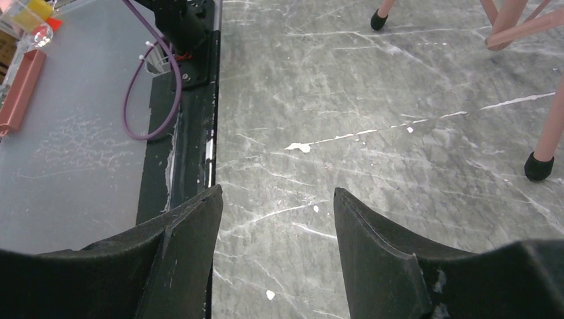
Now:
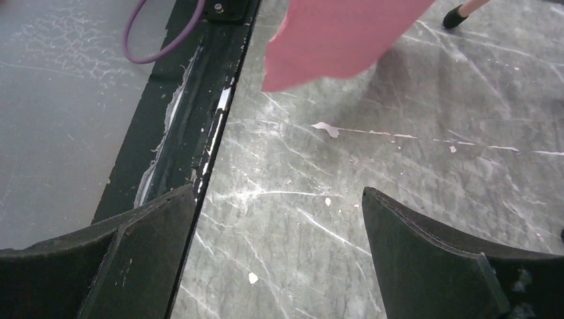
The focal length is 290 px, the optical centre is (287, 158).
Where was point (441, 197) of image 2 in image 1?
[412, 174]
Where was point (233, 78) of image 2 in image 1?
[212, 130]
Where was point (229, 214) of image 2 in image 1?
[237, 245]
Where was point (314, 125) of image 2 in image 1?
[288, 147]
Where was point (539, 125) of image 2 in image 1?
[477, 85]
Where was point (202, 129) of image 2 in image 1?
[198, 181]
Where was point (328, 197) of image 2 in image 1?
[315, 205]
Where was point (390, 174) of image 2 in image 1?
[362, 168]
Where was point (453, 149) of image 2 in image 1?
[410, 130]
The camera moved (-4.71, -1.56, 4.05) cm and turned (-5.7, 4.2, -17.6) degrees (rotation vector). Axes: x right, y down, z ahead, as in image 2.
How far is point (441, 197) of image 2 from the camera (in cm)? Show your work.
In image 1: (412, 174)
Lens distortion: small
With the camera's turn undone = (412, 174) rotated by (5.7, -4.2, 17.6) degrees = (381, 178)
Disparity in x = 381 - 441 = -60 px
Pixels from centre = 381 - 287 = 94 px
Depth = (focal length * move right - pixels from centre * move ahead) / disparity = (290 * (-4.71) - 94 * 4.05) / (-60) = (-1365.9 - 380.7) / (-60) = -1746.6 / (-60) = 29.1 cm
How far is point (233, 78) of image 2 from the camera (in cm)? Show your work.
In image 1: (212, 130)
Lens distortion: small
With the camera's turn undone = (212, 130) rotated by (5.7, -4.2, 17.6) degrees = (205, 74)
Disparity in x = 205 - 233 = -28 px
Pixels from centre = 205 - 287 = -82 px
Depth = (focal length * move right - pixels from centre * move ahead) / disparity = (290 * (-4.71) - (-82) * 4.05) / (-28) = (-1365.9 - (-332.1)) / (-28) = -1033.8 / (-28) = 36.9 cm
